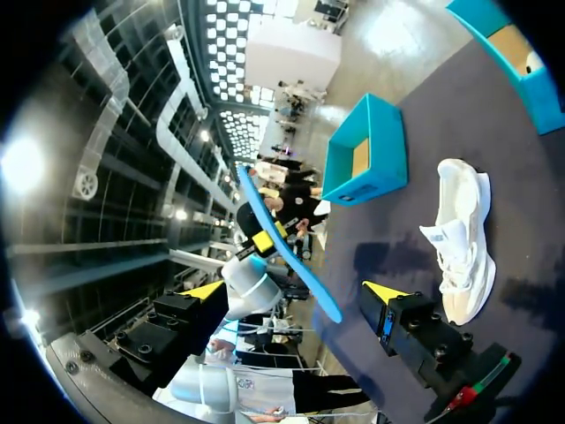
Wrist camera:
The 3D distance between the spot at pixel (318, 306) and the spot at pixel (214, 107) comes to 8.27 metres.
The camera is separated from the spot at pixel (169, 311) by 0.07 metres.
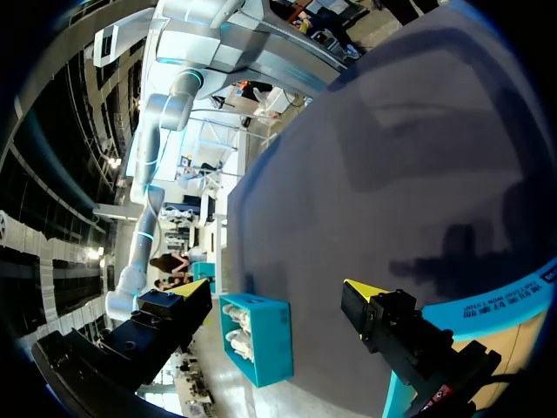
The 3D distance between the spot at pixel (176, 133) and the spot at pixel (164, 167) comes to 0.44 metres.
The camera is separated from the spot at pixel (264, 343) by 0.45 metres.
